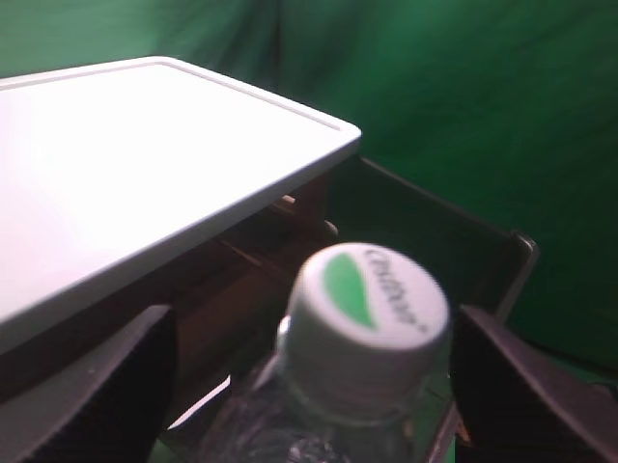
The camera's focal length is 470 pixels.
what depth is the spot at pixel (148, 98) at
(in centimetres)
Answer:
About 39.2 cm.
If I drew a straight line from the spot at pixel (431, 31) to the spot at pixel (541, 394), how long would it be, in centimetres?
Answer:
About 48.5 cm.
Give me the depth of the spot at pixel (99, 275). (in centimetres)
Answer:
About 21.0 cm.
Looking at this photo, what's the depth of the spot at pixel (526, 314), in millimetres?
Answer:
About 586 mm.
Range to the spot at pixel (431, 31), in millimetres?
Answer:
About 497 mm.
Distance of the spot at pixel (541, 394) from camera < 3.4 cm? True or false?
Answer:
False.
